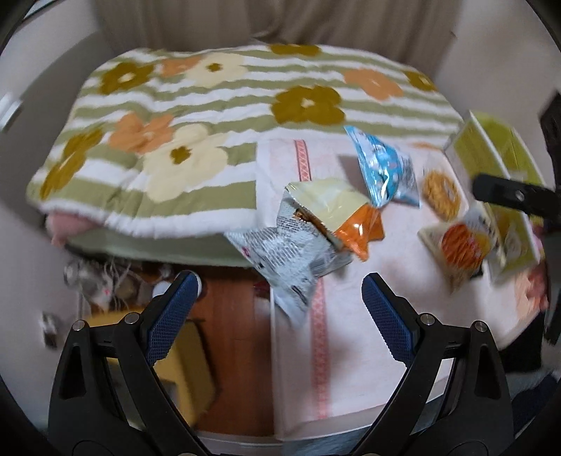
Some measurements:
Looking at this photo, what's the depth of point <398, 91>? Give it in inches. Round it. The depth is 31 in.
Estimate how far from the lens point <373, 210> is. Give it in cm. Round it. It's 22 cm away.
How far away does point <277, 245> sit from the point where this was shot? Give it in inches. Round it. It's 7 in away.
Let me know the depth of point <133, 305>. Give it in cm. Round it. About 75 cm from the camera.
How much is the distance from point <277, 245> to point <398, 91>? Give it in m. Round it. Just about 1.03 m.
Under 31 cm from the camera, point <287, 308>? Yes.
